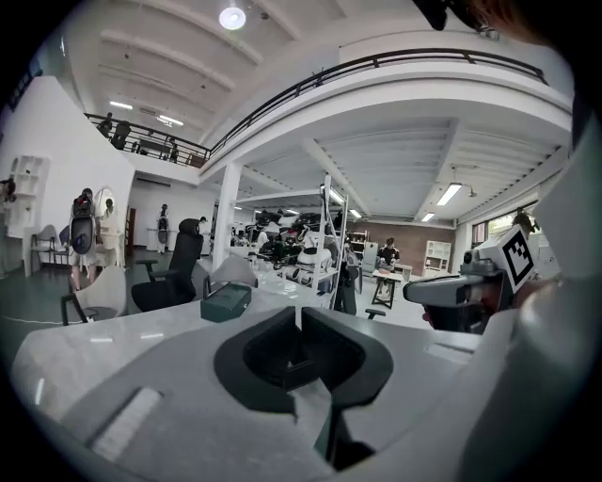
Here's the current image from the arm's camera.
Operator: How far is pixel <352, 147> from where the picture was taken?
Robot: About 2.014 metres.
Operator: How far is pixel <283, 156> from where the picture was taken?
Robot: About 2.660 metres.
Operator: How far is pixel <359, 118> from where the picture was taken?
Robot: About 1.143 metres.
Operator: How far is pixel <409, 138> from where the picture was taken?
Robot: About 1.452 metres.
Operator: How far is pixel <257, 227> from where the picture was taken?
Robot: About 1.809 metres.
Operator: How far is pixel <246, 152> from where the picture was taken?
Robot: About 2.115 metres.
